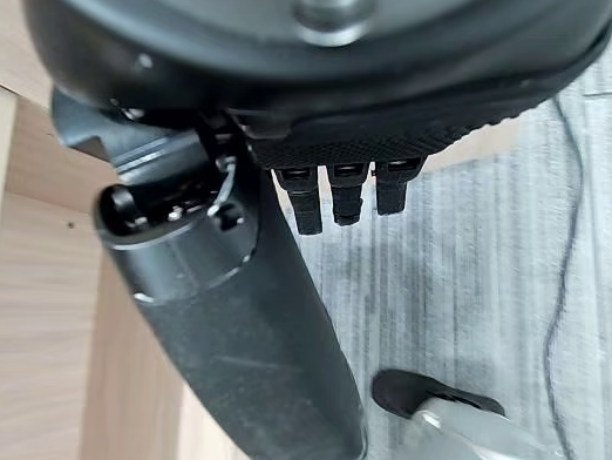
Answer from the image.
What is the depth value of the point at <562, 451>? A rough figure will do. ~0.48 m
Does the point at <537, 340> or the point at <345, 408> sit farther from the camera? the point at <537, 340>
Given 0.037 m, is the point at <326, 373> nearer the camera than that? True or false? false
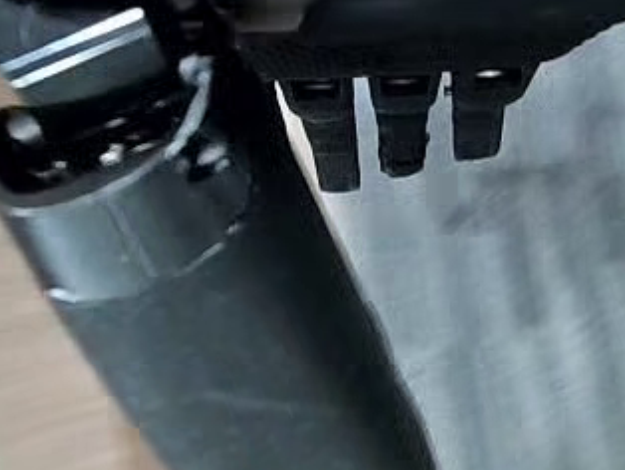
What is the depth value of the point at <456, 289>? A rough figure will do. ~0.65 m
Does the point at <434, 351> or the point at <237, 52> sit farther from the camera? the point at <434, 351>
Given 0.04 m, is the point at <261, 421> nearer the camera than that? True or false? false
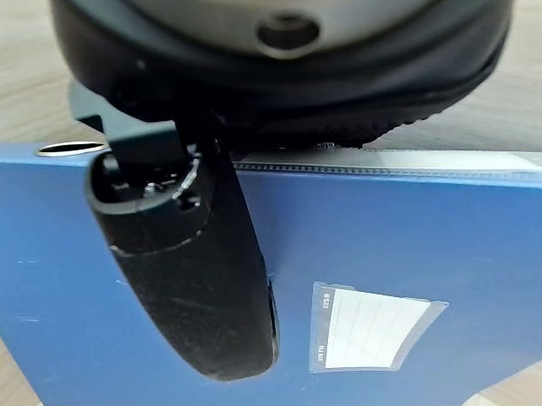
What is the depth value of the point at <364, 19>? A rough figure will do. ~0.04 m
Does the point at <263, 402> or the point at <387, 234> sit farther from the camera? the point at <263, 402>
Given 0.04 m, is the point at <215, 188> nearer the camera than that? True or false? false
